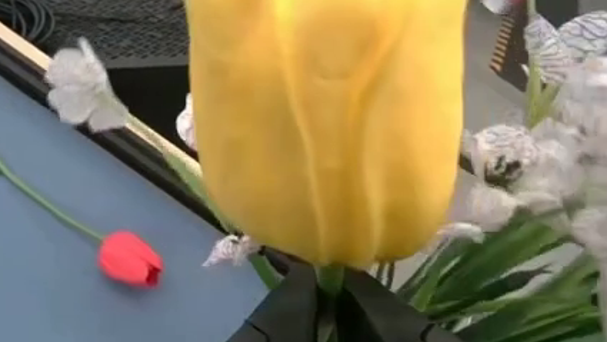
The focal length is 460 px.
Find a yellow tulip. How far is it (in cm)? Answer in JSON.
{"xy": [326, 23], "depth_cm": 7.6}
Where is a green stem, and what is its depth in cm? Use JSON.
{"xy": [12, 176], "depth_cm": 35.8}
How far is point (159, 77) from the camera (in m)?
0.85
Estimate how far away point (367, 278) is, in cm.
9.4
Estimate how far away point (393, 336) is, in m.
0.07
